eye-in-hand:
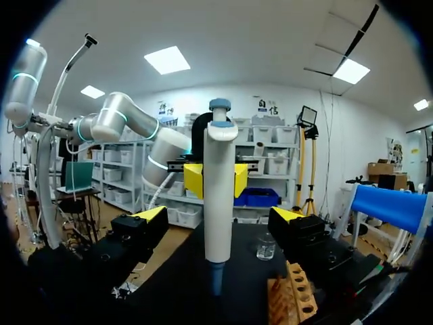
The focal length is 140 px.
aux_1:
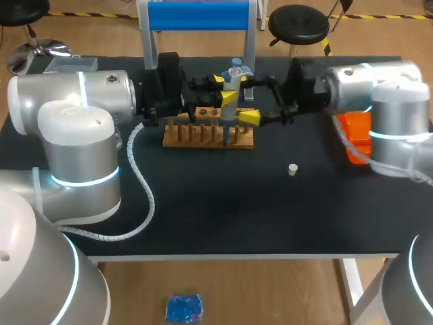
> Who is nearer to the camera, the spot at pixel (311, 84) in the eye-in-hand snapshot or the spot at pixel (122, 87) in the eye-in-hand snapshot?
The spot at pixel (311, 84) in the eye-in-hand snapshot is closer.
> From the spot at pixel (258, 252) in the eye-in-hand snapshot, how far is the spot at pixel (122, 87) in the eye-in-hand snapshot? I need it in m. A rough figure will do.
My estimate is 3.7 m.
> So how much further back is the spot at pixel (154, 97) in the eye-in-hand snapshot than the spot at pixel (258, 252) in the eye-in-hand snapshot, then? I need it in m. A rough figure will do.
That's about 2.4 m.
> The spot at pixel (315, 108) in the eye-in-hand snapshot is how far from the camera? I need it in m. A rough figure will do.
Around 2.1 m.
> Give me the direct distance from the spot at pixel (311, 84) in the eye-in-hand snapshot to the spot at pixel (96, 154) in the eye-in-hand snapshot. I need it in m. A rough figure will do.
It comes to 4.9 m.
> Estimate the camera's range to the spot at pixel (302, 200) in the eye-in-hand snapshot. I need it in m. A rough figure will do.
I'd say 2.1 m.
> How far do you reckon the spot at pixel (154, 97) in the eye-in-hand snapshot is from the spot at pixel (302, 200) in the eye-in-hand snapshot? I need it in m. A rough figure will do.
Close to 3.6 m.
